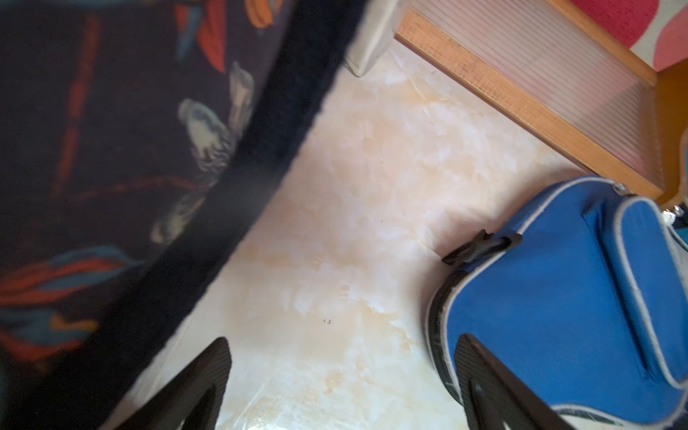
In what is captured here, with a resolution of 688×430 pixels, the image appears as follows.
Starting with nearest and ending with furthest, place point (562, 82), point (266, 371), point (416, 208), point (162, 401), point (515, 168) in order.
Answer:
point (162, 401) < point (266, 371) < point (416, 208) < point (515, 168) < point (562, 82)

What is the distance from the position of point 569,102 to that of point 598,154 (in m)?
0.075

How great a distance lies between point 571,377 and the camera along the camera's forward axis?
0.563 ft

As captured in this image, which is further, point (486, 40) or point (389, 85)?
point (486, 40)

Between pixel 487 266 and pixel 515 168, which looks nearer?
pixel 487 266

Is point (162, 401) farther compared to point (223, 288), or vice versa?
point (223, 288)

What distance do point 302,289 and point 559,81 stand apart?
14.48 inches

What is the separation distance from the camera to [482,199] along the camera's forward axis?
0.750 feet

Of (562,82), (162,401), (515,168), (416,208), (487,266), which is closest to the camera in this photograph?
(162,401)

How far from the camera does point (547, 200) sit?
21.6 cm

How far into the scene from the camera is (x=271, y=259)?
169mm

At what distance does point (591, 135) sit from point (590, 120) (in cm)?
1.8

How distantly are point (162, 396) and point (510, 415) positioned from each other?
96 mm

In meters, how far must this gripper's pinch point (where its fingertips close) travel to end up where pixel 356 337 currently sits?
0.087

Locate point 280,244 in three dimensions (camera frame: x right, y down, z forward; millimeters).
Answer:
(-42, 23, 172)

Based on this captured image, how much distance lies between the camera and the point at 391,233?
0.646 feet

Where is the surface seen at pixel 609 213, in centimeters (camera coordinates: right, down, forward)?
(22.6, 0.2, 20.0)

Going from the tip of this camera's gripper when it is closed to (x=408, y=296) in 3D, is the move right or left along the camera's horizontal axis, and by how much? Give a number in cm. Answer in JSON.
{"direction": "right", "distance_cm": 5.4}

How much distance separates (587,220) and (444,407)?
0.189m

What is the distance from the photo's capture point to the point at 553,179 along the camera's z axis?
0.850ft

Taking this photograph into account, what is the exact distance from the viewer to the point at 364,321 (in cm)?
17.8

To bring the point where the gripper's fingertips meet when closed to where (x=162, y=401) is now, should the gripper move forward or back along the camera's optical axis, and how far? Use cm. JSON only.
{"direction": "back", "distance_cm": 3.1}

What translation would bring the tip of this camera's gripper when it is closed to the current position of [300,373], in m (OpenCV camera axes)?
(-0.026, 0.051, 0.065)

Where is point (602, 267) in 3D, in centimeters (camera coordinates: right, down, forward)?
(21.6, 4.4, 19.7)

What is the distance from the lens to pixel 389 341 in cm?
18.0

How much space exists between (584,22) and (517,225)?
0.931 ft

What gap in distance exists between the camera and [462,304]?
167 millimetres
